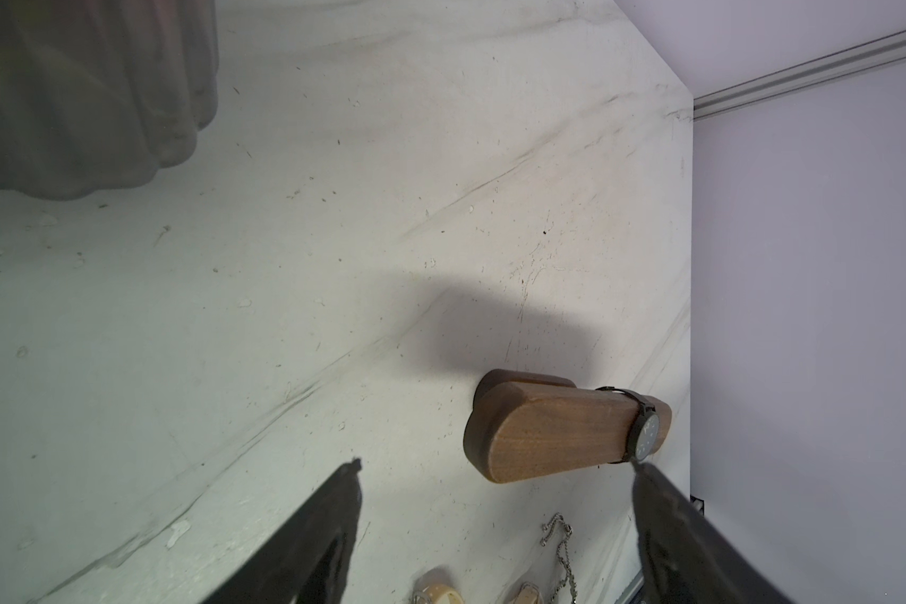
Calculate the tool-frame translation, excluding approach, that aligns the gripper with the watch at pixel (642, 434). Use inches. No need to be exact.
You'd move 5 in right and 6 in down.
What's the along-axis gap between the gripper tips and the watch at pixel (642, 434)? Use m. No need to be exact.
Close to 0.14 m.
